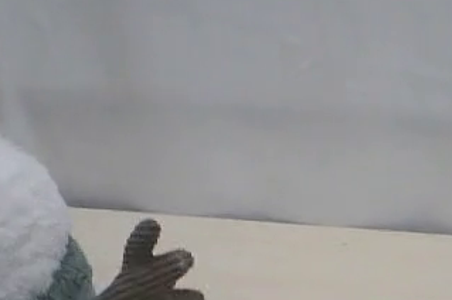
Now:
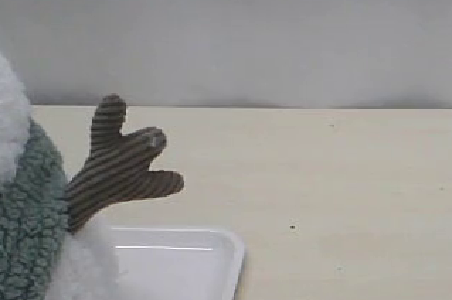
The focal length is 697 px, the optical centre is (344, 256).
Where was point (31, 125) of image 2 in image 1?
[69, 241]
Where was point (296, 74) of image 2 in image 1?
[314, 194]
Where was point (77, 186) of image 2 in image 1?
out of view
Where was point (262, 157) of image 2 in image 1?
[276, 272]
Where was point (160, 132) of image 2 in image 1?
[189, 254]
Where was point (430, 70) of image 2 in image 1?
[440, 198]
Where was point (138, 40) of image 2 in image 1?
[168, 154]
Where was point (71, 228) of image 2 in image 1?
out of view
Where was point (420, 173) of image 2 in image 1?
[426, 297]
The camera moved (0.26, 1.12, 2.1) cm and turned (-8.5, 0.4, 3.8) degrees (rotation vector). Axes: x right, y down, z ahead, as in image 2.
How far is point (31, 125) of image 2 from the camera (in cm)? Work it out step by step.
Same point in image 1: (69, 241)
Lens distortion: small
Corrected for the turn = (69, 241) rotated by (8.5, -0.4, -3.8) degrees = (56, 155)
Disparity in y = 155 - 125 = 30 px
Pixels from centre = 155 - 256 = -101 px
Depth = (focal length * move down - pixels from centre * move ahead) / disparity = (697 * 1.12 - (-101) * 2.1) / 30 = (780.64 - (-212.1)) / 30 = 992.74 / 30 = 33.1 cm
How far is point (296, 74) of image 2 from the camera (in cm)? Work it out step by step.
Same point in image 1: (314, 194)
Lens distortion: small
Corrected for the turn = (314, 194) rotated by (8.5, -0.4, -3.8) degrees = (301, 90)
Disparity in y = 90 - 74 = 16 px
Pixels from centre = 90 - 256 = -166 px
Depth = (focal length * move down - pixels from centre * move ahead) / disparity = (697 * 1.12 - (-166) * 2.1) / 16 = (780.64 - (-348.6)) / 16 = 1129.24 / 16 = 70.6 cm
